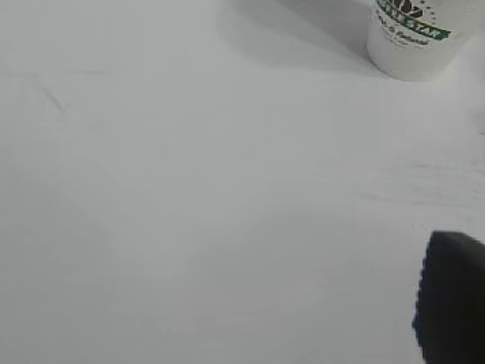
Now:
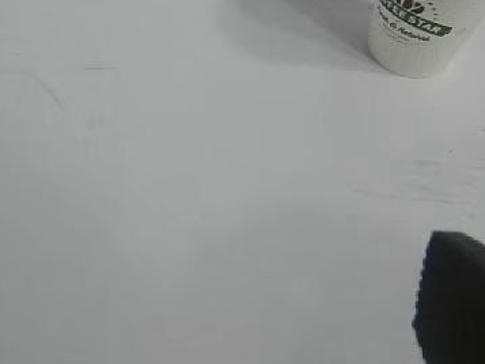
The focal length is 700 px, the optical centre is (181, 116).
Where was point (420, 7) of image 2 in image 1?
[418, 11]
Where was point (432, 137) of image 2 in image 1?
[430, 141]
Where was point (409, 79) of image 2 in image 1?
[407, 83]
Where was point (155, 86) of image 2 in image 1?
[155, 89]
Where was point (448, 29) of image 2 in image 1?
[447, 33]
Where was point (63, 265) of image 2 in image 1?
[63, 267]
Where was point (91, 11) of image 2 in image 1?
[91, 14]
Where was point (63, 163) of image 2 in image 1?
[63, 166]
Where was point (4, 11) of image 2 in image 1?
[4, 14]
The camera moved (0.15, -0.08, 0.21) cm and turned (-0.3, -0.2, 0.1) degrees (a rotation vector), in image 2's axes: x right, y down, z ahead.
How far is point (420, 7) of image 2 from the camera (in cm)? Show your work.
Same point in image 1: (418, 11)
Lens distortion: small
With the camera's turn undone = (418, 11) rotated by (0.3, 0.2, -0.1) degrees = (421, 7)
Disparity in x = 421 − 420 = 1 px, too small to triangulate
Depth by eye ≈ 42.4 cm
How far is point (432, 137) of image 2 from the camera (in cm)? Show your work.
Same point in image 1: (430, 141)
Lens distortion: small
With the camera's turn undone = (430, 141) rotated by (0.3, 0.2, -0.1) degrees = (433, 137)
Disparity in x = 433 − 432 = 1 px, too small to triangulate
Depth by eye ≈ 45.3 cm
